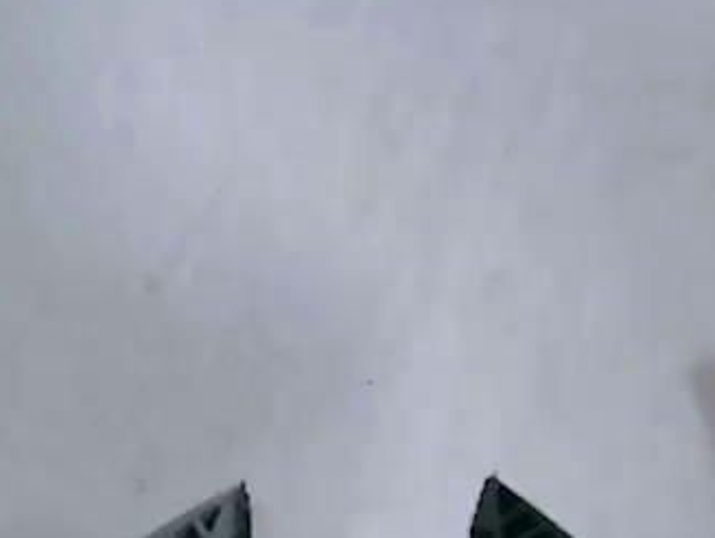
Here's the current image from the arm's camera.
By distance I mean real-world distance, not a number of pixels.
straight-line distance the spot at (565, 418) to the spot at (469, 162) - 47 mm.
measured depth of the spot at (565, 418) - 166 mm.
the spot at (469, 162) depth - 176 mm.
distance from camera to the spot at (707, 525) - 160 mm.
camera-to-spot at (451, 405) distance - 169 mm.
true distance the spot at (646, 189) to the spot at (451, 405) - 49 mm.
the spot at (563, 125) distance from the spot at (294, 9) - 54 mm.
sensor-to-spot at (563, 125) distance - 176 mm.
